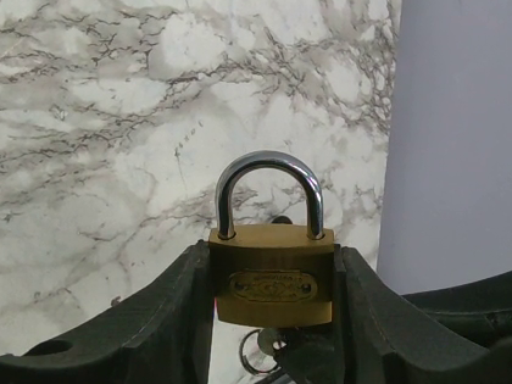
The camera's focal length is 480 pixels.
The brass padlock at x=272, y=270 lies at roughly 5 in from the camera.
